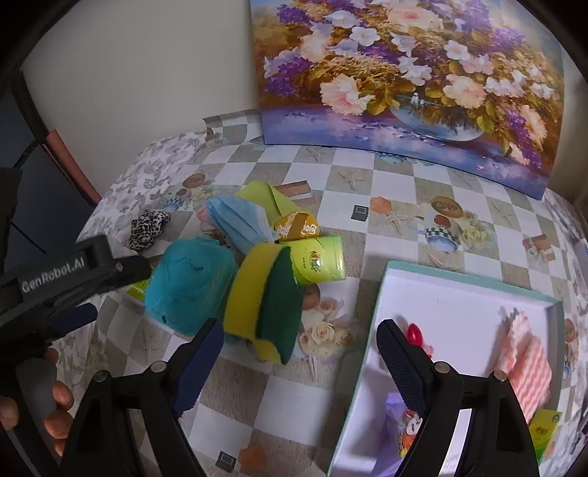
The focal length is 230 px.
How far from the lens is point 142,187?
41.4cm

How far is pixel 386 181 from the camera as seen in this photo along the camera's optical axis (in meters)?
0.303

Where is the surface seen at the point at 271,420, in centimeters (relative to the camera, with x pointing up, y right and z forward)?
(-15.9, -2.5, 17.8)

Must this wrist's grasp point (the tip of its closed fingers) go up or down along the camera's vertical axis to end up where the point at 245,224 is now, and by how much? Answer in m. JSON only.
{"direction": "up", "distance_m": 0.071}

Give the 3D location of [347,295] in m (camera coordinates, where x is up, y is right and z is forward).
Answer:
(-0.039, 0.052, 0.232)

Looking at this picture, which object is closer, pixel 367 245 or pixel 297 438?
pixel 297 438

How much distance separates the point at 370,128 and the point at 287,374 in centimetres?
37.1

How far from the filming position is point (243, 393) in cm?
19.5

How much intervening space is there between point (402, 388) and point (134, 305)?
1.120 ft

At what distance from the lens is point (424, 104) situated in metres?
0.251

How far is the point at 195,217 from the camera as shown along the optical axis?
1.070 feet

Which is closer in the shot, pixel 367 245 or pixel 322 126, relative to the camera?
pixel 367 245

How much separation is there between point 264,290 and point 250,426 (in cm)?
15.4

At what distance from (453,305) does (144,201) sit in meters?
0.550

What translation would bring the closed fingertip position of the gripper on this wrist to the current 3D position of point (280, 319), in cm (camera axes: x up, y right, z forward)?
(-0.9, -1.4, 3.5)

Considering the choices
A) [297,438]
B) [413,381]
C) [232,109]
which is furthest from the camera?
[232,109]

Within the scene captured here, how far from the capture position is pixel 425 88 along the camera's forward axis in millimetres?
230

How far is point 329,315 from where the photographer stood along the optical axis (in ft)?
0.737

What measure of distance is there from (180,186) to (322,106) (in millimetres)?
296

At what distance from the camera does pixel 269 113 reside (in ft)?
1.130

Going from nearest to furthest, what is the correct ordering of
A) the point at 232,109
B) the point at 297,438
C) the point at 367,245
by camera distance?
the point at 297,438, the point at 367,245, the point at 232,109

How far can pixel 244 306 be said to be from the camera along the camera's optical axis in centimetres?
13.8

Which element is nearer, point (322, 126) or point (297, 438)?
point (297, 438)

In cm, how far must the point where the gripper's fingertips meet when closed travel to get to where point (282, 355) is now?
7.3

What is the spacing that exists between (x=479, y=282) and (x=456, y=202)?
0.140 meters

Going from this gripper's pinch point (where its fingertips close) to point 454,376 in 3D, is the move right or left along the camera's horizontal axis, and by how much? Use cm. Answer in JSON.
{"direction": "right", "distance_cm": 5.7}

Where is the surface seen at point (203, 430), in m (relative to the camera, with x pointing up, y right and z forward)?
(-0.186, -0.102, 0.174)
